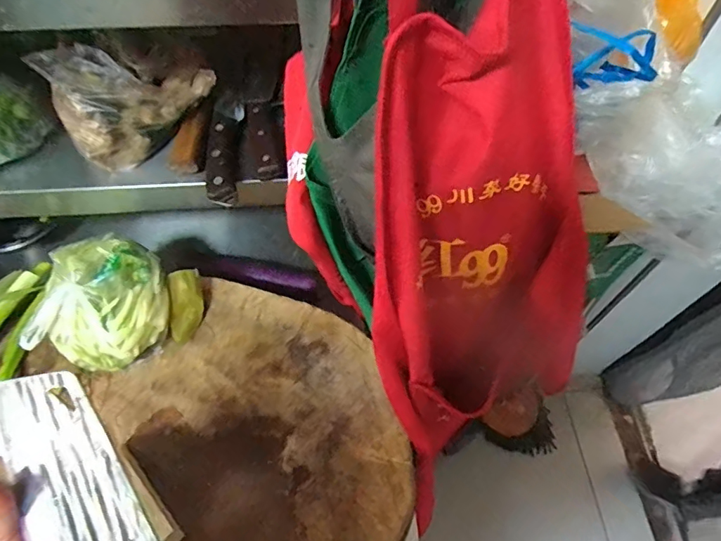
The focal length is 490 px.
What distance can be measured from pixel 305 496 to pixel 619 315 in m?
1.11

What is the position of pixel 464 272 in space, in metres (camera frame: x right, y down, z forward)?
(0.100, 0.002, 0.469)

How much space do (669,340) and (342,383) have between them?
3.210ft

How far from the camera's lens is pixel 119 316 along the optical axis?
0.52 metres

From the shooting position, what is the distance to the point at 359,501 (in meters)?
0.49

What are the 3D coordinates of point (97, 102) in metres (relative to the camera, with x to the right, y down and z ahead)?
(-0.260, -0.167, 0.487)

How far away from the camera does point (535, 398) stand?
131.0cm

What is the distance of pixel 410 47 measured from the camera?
0.32 meters

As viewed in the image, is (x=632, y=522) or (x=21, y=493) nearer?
(x=21, y=493)

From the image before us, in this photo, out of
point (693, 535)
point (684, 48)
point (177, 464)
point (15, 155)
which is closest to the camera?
point (177, 464)

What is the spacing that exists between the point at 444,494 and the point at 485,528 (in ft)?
0.42

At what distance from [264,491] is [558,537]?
1027 millimetres

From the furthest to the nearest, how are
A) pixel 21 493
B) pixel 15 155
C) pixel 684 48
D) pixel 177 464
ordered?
pixel 684 48
pixel 15 155
pixel 177 464
pixel 21 493

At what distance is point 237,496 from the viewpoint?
0.49m

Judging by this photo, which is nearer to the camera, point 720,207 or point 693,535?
point 720,207

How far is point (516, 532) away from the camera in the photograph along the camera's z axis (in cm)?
122.2

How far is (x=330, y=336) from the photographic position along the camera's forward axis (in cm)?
57.3

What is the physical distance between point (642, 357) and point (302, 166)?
4.076 feet

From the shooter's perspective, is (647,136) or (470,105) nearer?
(470,105)

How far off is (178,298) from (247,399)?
136mm

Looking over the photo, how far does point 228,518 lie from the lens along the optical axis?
0.48 m

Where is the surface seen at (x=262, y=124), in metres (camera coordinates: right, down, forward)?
(-0.121, -0.180, 0.608)

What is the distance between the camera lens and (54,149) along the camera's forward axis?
58.2 cm
